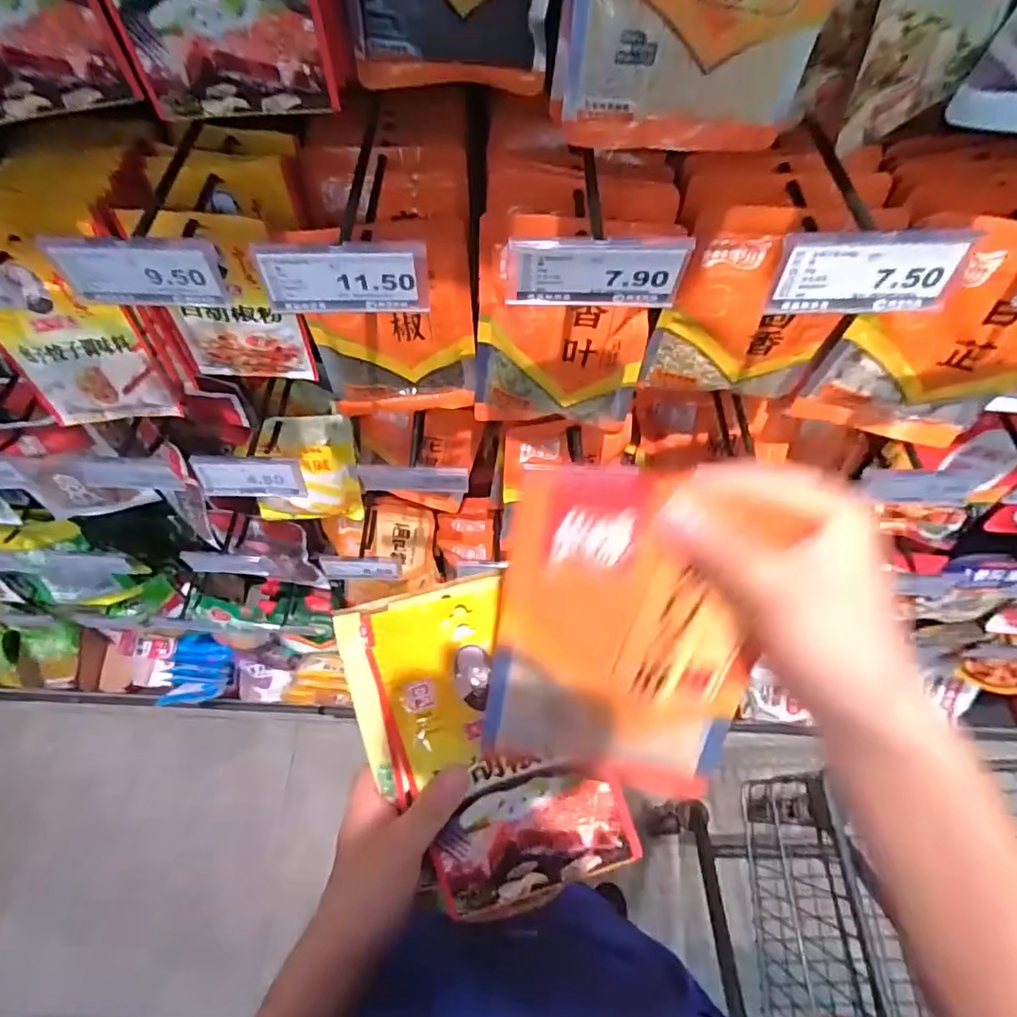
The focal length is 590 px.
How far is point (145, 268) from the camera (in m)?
0.353
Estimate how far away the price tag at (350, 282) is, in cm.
35.7
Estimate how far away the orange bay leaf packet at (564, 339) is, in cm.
46.4
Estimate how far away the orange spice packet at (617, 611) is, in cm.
30.4
